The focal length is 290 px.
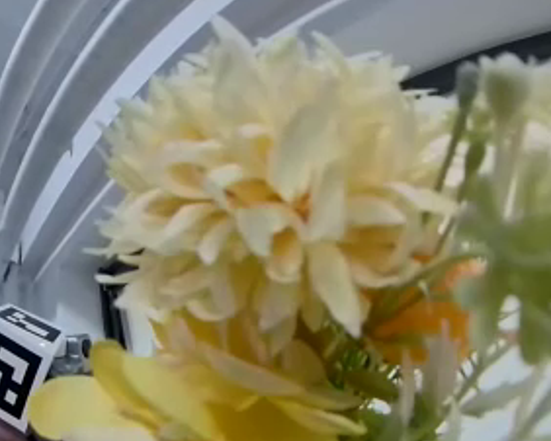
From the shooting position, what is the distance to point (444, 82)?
853mm

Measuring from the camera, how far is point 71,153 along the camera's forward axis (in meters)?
1.17

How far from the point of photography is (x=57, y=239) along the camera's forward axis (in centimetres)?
168.6

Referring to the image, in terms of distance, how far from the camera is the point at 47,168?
115.8 cm

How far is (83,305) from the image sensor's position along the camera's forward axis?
1.58 meters

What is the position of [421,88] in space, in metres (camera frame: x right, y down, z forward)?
(0.443, -0.437, 0.889)

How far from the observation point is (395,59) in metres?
0.84

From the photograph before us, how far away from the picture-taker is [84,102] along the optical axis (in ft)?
3.18

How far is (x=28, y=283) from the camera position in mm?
1949

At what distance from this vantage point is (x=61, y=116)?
98.2 cm
